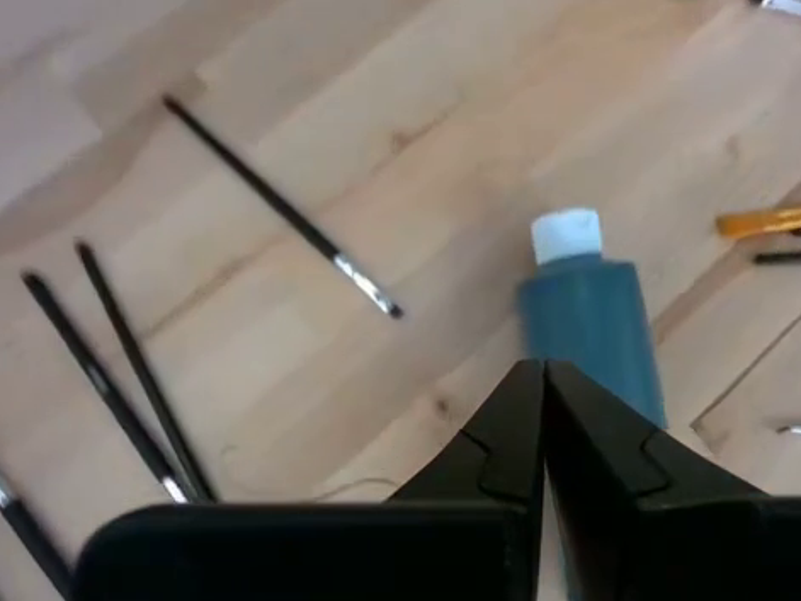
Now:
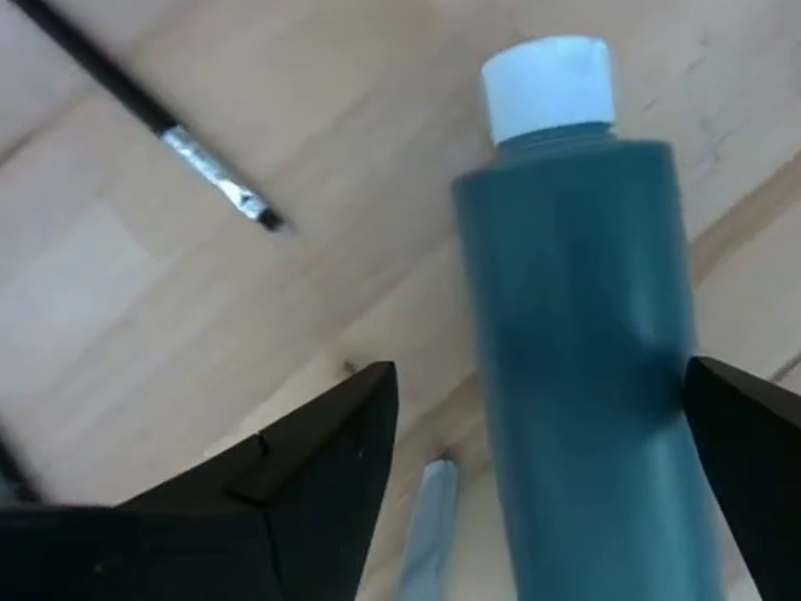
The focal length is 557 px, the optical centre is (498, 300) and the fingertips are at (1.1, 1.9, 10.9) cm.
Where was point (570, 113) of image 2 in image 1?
[579, 248]
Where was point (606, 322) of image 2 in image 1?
[605, 368]
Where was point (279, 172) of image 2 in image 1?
[402, 282]
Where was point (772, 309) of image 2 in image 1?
[706, 360]
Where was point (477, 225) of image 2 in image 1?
[529, 311]
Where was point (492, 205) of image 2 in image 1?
[538, 299]
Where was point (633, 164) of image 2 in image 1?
[614, 275]
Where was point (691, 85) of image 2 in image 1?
[644, 230]
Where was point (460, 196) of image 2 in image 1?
[519, 294]
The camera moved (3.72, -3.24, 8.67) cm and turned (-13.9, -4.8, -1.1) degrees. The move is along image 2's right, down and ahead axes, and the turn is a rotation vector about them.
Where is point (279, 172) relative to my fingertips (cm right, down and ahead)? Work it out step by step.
Match in image 1: (402, 282)
Lens distortion: small
Without the rotation = (402, 282) rotated by (13.9, 4.8, 1.1) degrees = (449, 142)
Shift in x = 449 − 279 = 170 px
Pixels from centre = 449 − 498 = -49 px
Depth = (focal length × move right − pixels from centre × move ahead) ÷ shift = (557 × 3.72 − (-49) × 8.67) ÷ 170 = (2072.04 − (-424.83)) ÷ 170 = 2496.87 ÷ 170 = 14.7 cm
Right of the camera = (x − centre x) × depth ÷ focal length = (279 − 498) × 14.7 ÷ 557 = -5.8 cm
Down from the camera = (y − centre y) × depth ÷ focal length = (172 − 300) × 14.7 ÷ 557 = -3.4 cm
From the fingertips = (right, down, depth) − fingertips = (-5.8, -3.4, 14.7) − (1.1, 1.9, 10.9) = (-6.9, -5.3, 3.8) cm
Between the fingers? no
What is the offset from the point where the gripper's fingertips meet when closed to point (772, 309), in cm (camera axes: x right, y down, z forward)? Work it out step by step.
Match in image 1: (706, 360)
Lens distortion: small
Without the rotation = (706, 360) rotated by (13.9, 4.8, 1.1) degrees = (762, 228)
Shift in y = 228 − 309 = -81 px
Pixels from centre = 228 − 300 = -72 px
Depth = (focal length × move down − pixels from centre × move ahead) ÷ shift = (557 × (-3.24) − (-72) × 8.67) ÷ (-81) = (-1804.68 − (-624.24)) ÷ (-81) = -1180.44 ÷ (-81) = 14.6 cm
Right of the camera = (x − centre x) × depth ÷ focal length = (772 − 498) × 14.6 ÷ 557 = 7.2 cm
Down from the camera = (y − centre y) × depth ÷ focal length = (309 − 300) × 14.6 ÷ 557 = 0.2 cm
From the fingertips = (right, down, depth) − fingertips = (7.2, 0.2, 14.6) − (1.1, 1.9, 10.9) = (6.1, -1.7, 3.7) cm
Between the fingers? no
